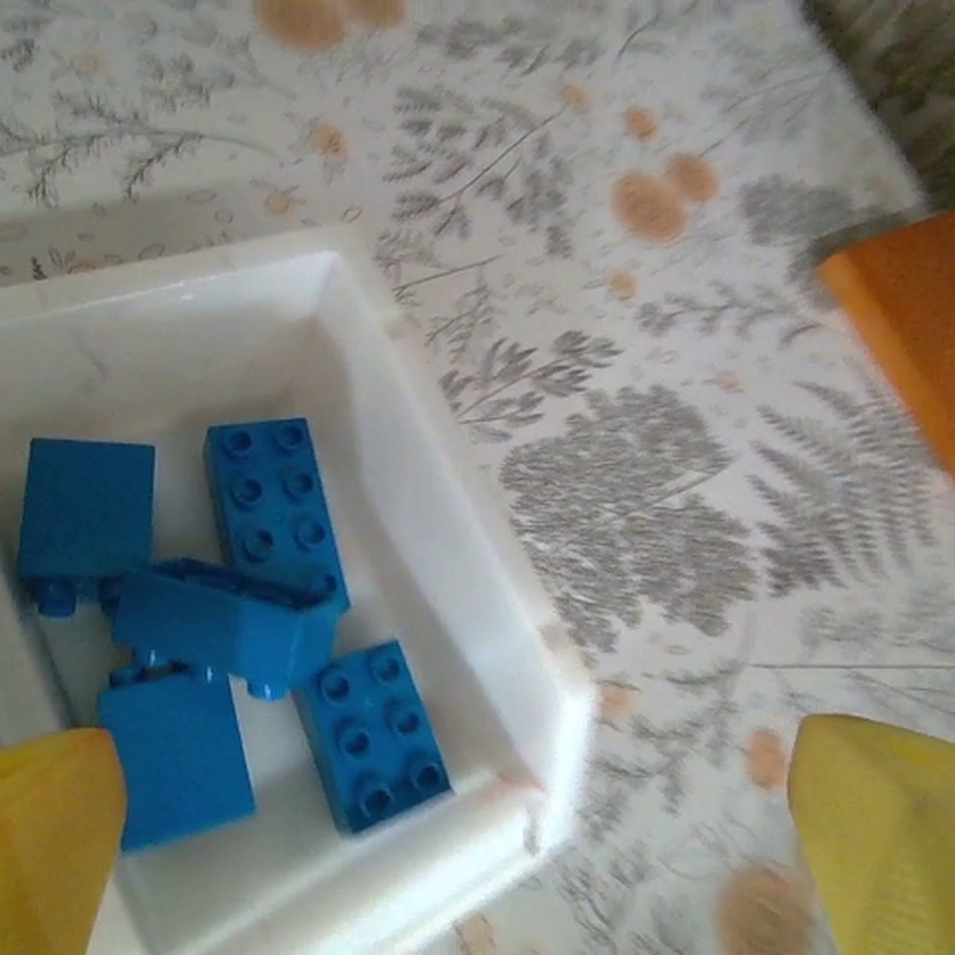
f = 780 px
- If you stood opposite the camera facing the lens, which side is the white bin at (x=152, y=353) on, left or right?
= right
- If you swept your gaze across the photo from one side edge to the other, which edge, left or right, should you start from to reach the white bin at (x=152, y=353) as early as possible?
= left
